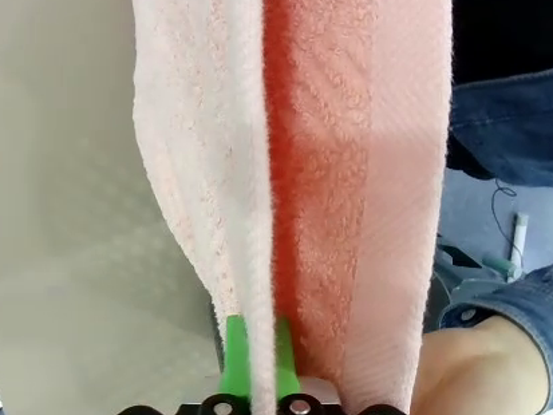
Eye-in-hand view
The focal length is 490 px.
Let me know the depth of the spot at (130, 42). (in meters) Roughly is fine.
0.48 metres
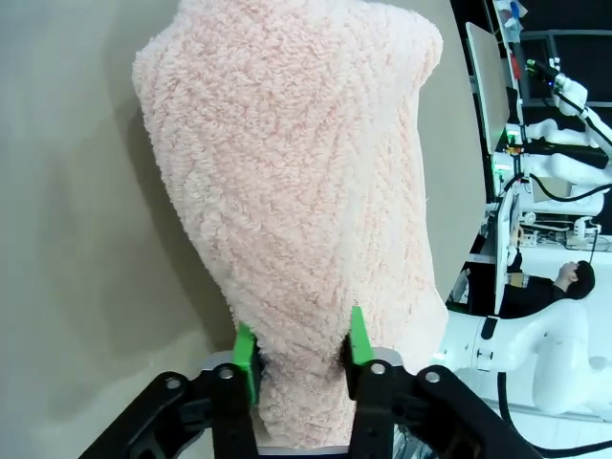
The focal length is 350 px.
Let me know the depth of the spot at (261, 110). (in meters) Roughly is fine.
0.10 metres
